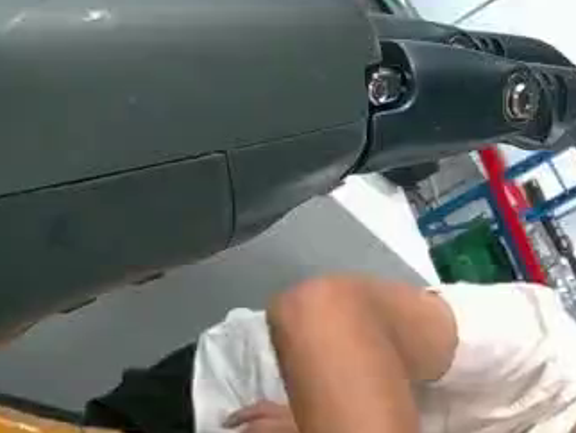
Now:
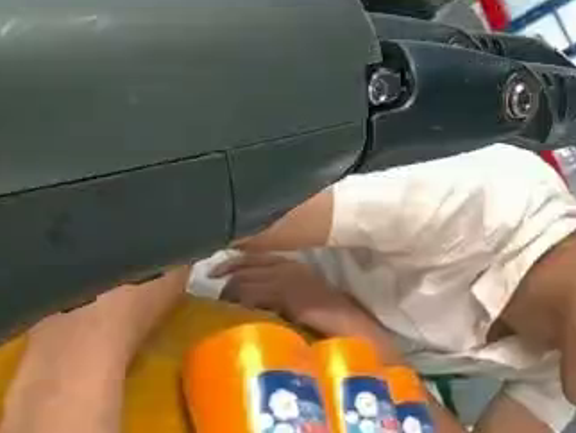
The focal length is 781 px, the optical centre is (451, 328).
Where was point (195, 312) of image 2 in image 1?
out of view
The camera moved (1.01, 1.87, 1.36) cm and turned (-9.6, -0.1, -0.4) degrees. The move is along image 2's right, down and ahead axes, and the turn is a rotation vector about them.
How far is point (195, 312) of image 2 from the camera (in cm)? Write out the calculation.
In image 1: out of view, so can't triangulate
Estimated depth ≈ 52.8 cm
